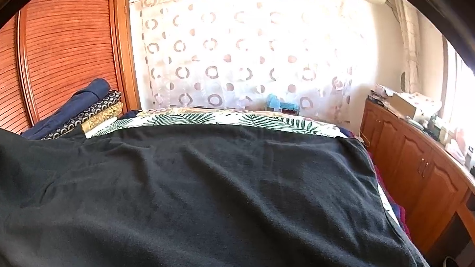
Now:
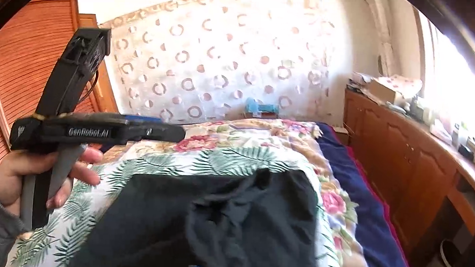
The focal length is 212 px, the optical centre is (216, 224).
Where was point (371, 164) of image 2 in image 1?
[385, 175]
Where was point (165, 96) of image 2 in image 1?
[187, 80]
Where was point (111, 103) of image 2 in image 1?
[132, 80]
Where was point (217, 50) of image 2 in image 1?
[246, 43]
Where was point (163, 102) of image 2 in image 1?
[184, 87]
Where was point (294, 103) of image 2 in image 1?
[315, 106]
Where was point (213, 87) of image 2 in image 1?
[237, 79]
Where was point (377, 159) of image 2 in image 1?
[391, 170]
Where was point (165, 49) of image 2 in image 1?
[194, 34]
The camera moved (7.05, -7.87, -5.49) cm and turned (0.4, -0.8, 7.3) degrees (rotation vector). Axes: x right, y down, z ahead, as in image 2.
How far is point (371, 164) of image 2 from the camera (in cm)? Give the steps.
Match in image 1: (385, 175)
Lens distortion: too large to triangulate
Estimated depth: about 125.3 cm
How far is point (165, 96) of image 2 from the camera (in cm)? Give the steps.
Match in image 1: (187, 80)
Lens distortion: too large to triangulate
Estimated depth: about 183.0 cm
